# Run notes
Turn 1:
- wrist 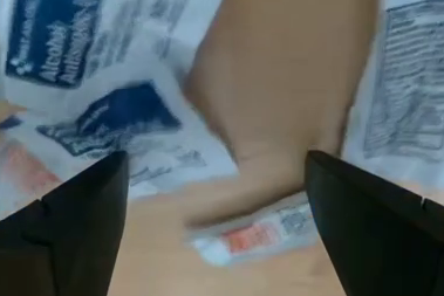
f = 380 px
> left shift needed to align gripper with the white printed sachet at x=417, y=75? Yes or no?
no
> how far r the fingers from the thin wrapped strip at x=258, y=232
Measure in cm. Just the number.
3.4
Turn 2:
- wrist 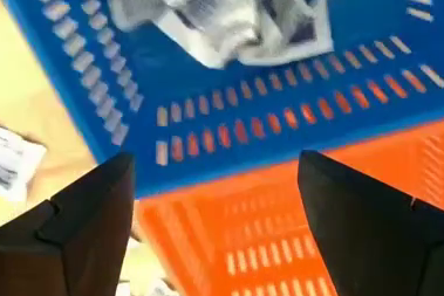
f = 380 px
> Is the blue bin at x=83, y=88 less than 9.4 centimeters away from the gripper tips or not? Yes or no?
yes
